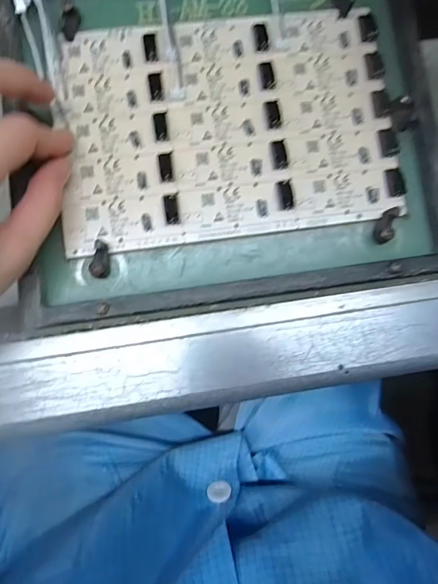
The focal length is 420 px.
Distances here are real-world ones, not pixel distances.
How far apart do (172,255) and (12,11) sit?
161mm

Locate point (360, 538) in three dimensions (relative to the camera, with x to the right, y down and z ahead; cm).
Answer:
(8.9, 15.3, 27.5)

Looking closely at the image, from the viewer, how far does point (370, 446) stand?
42.7 cm

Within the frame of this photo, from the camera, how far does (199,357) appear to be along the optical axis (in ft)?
0.738

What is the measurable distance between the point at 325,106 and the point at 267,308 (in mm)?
125

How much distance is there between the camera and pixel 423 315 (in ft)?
0.769

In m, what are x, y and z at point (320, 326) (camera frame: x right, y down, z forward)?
(0.055, 0.018, 0.228)

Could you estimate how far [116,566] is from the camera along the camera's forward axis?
0.888ft

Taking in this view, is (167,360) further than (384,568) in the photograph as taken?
No

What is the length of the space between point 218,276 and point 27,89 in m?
0.133

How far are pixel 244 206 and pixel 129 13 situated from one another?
0.134 meters

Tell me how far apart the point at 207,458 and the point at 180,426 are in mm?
93

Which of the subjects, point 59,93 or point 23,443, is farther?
point 23,443

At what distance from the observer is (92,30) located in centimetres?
23.6

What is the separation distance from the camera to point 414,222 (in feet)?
0.798

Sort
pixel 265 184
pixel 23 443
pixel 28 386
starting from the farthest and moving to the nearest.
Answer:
pixel 23 443 → pixel 265 184 → pixel 28 386

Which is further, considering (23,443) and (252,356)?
(23,443)

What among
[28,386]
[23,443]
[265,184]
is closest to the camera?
[28,386]

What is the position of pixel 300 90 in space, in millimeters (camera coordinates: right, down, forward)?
(48, -119, 242)

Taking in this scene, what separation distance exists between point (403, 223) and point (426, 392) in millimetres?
422

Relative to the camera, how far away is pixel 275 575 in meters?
0.267

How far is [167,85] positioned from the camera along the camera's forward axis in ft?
0.774

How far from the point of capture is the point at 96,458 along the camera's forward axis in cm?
44.9
